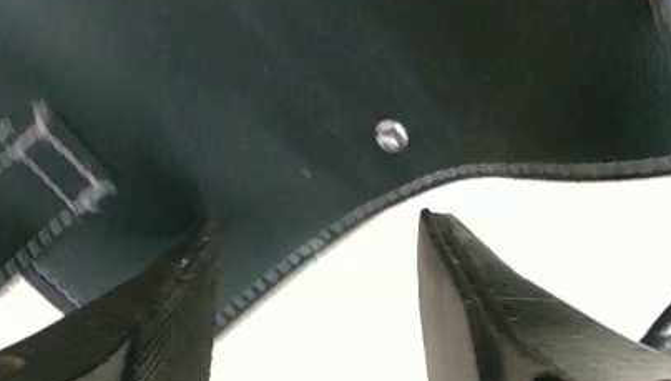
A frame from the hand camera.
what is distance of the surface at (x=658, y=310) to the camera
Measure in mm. Around 201 millimetres.
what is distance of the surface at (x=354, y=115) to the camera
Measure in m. Around 0.132 metres.
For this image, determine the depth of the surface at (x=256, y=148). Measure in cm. Around 14.1 centimetres.
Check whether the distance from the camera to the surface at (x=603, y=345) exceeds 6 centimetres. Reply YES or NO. YES.
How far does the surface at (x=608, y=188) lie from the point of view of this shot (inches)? Around 7.2 inches.
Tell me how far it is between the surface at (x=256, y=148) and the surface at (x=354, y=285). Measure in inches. Around 1.9 inches.
